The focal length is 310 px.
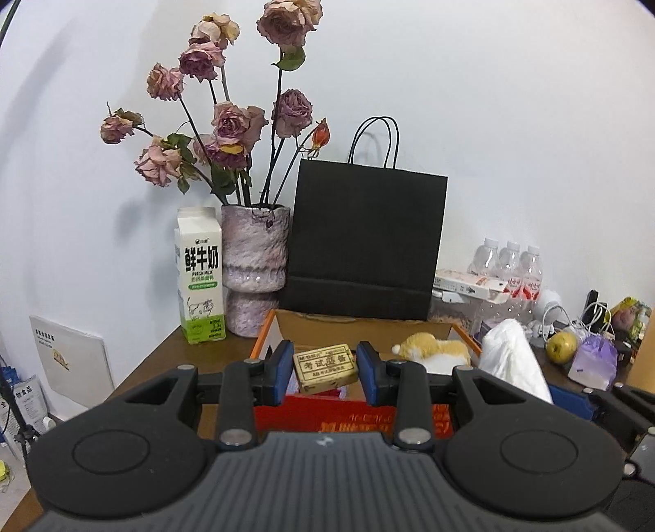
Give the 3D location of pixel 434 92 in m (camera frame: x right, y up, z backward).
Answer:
(0.228, 0.381, -0.534)

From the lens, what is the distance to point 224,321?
22.74 inches

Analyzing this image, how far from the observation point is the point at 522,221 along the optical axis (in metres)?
0.593

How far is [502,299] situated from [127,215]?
2.723 feet

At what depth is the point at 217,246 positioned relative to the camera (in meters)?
0.491

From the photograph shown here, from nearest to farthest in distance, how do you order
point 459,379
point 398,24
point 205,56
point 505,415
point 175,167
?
point 505,415
point 459,379
point 205,56
point 175,167
point 398,24

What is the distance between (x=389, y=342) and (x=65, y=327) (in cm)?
96.9

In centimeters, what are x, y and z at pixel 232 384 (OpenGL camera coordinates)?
(-2.8, -3.3, -8.5)

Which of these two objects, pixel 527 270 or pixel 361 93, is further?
pixel 527 270

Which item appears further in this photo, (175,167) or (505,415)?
(175,167)

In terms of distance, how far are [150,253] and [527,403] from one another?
75.3 cm

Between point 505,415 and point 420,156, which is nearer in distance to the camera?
point 505,415

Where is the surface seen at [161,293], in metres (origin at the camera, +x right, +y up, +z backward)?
(-0.399, -0.050, -0.667)

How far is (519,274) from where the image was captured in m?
0.593

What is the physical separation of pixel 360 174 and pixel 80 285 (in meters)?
0.816

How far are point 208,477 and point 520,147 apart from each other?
0.759m

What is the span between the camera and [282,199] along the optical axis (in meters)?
0.615

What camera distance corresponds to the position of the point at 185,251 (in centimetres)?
45.9

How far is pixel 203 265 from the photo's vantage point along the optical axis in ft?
1.581

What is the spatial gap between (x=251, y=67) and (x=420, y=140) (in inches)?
15.42

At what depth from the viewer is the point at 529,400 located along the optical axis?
6.7cm

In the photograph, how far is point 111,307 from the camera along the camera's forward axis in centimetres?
68.5

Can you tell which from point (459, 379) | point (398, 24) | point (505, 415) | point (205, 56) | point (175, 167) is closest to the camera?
point (505, 415)
